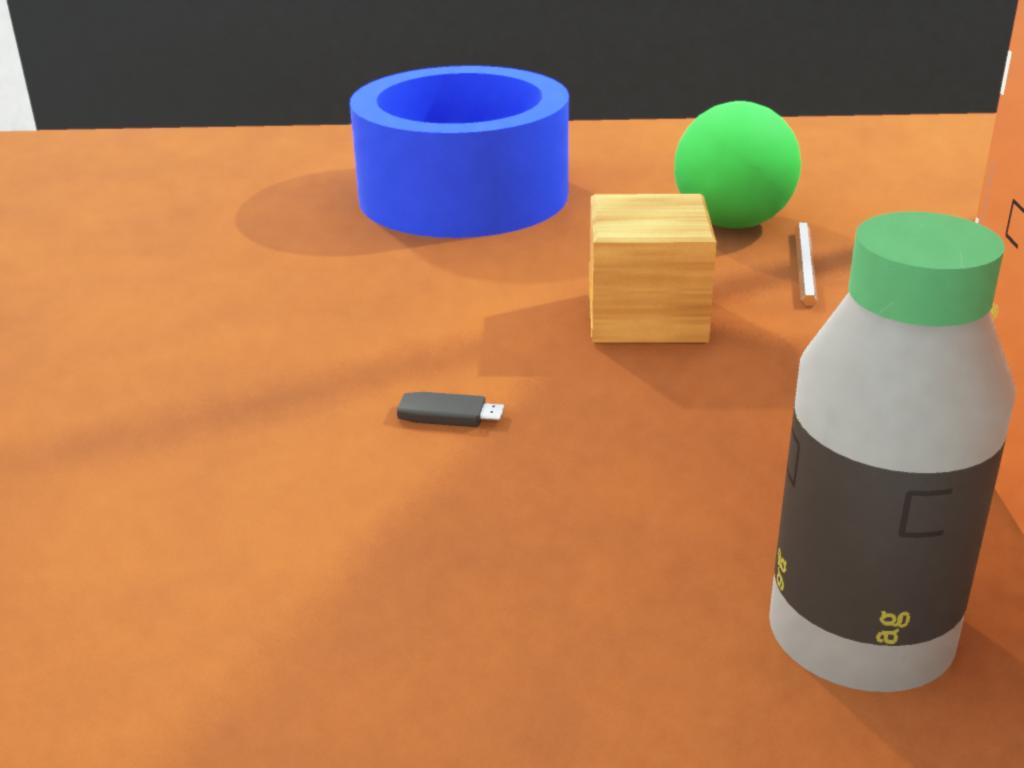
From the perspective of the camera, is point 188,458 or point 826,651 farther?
point 188,458

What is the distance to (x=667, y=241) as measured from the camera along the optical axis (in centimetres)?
41.4

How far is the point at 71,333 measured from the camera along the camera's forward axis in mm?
453

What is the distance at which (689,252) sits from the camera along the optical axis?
0.416 metres

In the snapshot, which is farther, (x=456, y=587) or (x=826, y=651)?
(x=456, y=587)

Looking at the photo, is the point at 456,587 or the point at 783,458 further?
the point at 783,458

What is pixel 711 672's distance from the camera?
0.292 metres

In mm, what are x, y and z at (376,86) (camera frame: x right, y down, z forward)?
(-64, -140, 558)

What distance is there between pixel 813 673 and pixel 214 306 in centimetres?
28.2

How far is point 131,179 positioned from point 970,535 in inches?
18.11

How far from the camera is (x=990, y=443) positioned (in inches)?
10.01

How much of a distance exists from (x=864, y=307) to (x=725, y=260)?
24.9 cm

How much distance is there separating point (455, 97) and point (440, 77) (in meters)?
0.012

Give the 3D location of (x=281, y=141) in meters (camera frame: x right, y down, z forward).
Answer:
(-0.124, -0.131, 0.638)

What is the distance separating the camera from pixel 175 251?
0.517 metres

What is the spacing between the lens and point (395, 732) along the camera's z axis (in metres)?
0.278

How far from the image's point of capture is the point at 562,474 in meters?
0.366
